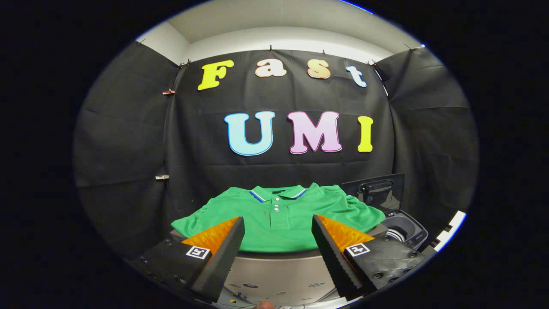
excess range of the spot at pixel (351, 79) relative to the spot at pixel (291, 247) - 689 mm
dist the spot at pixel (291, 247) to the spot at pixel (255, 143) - 759 mm
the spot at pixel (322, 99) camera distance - 868 mm
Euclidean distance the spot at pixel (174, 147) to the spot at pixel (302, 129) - 898 mm
